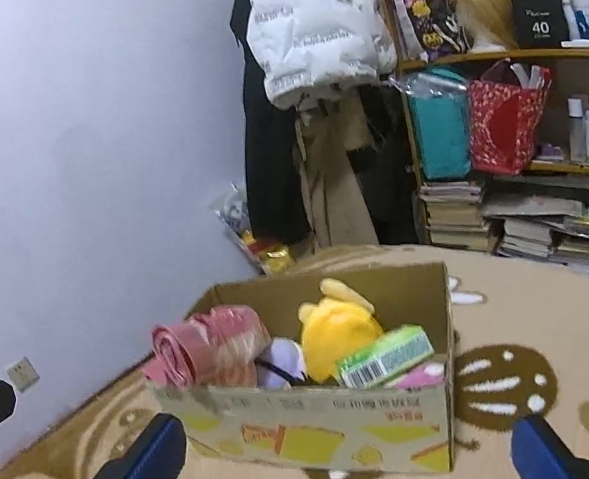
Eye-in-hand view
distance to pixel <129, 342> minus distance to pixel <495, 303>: 79.6 cm.
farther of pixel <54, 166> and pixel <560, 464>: Pixel <54, 166>.
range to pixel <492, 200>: 109.9 cm.
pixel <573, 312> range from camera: 37.1 cm.
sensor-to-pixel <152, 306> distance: 128.1 cm.
